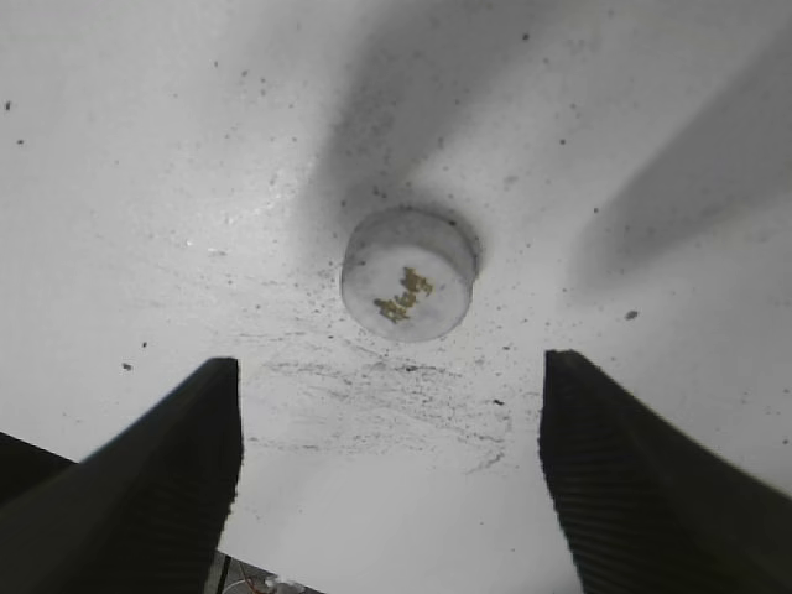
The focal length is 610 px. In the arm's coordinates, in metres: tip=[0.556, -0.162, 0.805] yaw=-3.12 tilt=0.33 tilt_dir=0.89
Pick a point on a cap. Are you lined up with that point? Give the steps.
Cap: pixel (408, 276)
Going straight down, the gripper lands at: (410, 333)
Gap right in the image ≈ -0.001 m
Gap up in the image ≈ 0.016 m
Image right, in the arm's axes = (cos(yaw), sin(yaw)) = (cos(-3.12), sin(-3.12)) = (-1.000, -0.022)
Image up, in the arm's axes = (-sin(yaw), cos(yaw)) = (0.022, -1.000)
Move = gap right × image right + gap up × image up = -0.001 × (-1.000, -0.022) + 0.016 × (0.022, -1.000) = (0.001, -0.016) m
Goal = tip + move = (0.556, -0.162) + (0.001, -0.016) = (0.557, -0.178) m
Distance to move = √(0.001² + (-0.016)²) = 0.016 m
Lined up (within 0.02 m)? 0.016 < 0.02, so yes
